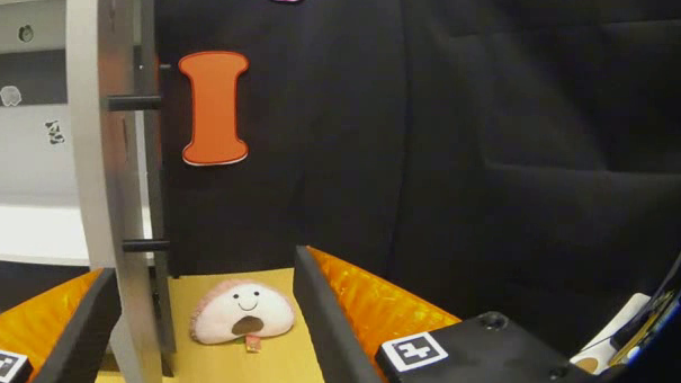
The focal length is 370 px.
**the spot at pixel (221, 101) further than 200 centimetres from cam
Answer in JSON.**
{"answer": false}

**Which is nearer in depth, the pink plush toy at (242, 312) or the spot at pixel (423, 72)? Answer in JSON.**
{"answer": "pink plush toy at (242, 312)"}

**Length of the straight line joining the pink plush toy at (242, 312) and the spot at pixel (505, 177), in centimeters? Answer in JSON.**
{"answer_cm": 65.9}

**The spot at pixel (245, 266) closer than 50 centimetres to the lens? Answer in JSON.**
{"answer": false}

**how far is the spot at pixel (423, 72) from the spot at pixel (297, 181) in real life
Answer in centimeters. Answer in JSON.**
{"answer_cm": 46.8}

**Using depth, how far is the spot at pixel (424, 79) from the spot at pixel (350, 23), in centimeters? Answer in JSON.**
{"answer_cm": 26.1}

